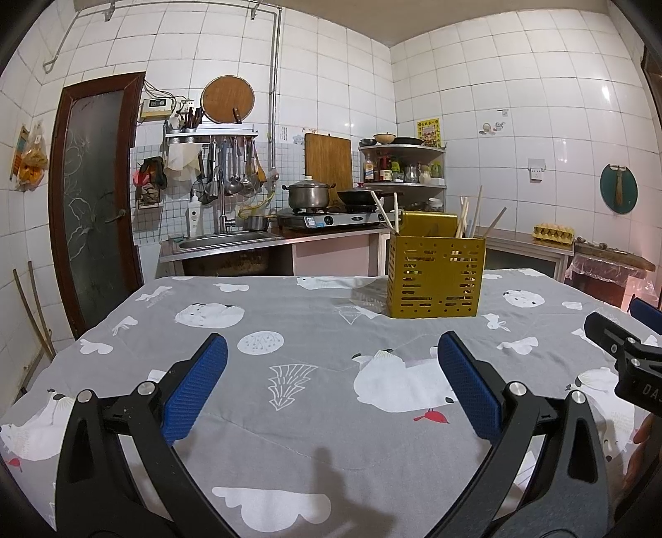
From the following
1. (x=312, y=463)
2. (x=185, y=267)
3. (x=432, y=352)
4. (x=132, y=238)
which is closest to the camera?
(x=312, y=463)

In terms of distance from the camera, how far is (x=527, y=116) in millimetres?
1238

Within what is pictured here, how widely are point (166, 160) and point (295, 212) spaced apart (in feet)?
2.71

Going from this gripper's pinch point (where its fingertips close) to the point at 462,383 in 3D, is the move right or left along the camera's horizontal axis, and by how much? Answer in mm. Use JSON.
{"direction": "right", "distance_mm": 48}

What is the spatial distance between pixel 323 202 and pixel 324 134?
0.73 meters

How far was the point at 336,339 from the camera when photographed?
33.3cm

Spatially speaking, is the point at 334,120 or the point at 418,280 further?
the point at 334,120

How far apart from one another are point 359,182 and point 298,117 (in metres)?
0.76

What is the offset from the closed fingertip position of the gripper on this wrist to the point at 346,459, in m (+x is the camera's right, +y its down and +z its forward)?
(0.012, 0.113, 0.021)

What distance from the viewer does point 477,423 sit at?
61mm

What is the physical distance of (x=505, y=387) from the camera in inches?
2.30

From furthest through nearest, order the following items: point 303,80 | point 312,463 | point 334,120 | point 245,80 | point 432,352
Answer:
point 334,120
point 303,80
point 245,80
point 432,352
point 312,463

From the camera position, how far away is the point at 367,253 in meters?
1.58

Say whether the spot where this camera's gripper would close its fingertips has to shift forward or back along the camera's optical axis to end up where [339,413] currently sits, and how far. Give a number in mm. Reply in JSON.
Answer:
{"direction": "forward", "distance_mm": 72}

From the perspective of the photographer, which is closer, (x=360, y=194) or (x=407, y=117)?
(x=360, y=194)

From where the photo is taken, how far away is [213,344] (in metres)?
0.10

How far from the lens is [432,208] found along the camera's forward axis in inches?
79.70

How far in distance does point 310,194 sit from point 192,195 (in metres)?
0.73

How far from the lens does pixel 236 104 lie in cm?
137.0

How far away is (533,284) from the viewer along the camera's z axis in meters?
0.49

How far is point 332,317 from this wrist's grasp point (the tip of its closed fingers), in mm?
269

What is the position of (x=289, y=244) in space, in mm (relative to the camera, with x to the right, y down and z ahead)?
(-199, -92, 1218)

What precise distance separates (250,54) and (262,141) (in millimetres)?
735

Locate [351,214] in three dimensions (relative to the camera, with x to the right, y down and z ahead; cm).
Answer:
(11.8, -28.6, 147.7)

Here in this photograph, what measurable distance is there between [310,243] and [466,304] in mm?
998

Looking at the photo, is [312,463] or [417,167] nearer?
[312,463]

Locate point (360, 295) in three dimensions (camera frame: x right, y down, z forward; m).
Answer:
(0.056, 0.060, 0.479)
